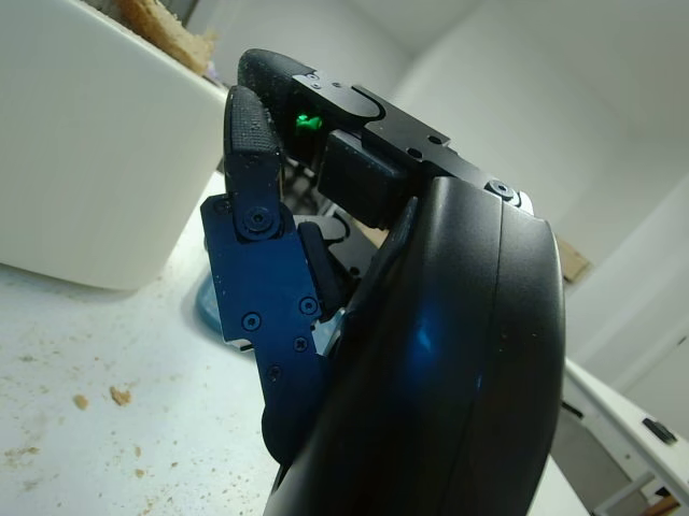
(1) depth of the spot at pixel (512, 140)
A rough figure will do.
Solution: 348cm
(2) Depth of the spot at pixel (137, 83) from the viewer? A rough figure will do.
Solution: 17cm
(3) What distance is the spot at pixel (604, 298) from the camera at? A rough figure will do.
Solution: 328cm
(4) Which of these two is further from the camera: the spot at pixel (58, 25), the spot at pixel (226, 287)?
Solution: The spot at pixel (58, 25)
(5) How much farther off is the spot at pixel (676, 206) than the spot at pixel (250, 249)? A rough figure will do.
Solution: 295cm
(6) How far off is the spot at pixel (250, 249) from the spot at pixel (58, 25)? A rough figure will do.
Solution: 16cm
